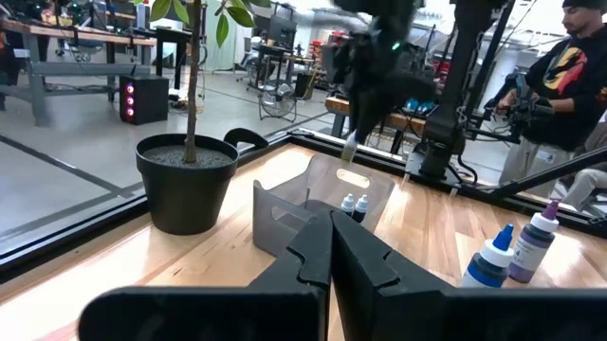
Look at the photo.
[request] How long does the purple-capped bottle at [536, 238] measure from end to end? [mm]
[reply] Somewhere around 123 mm.
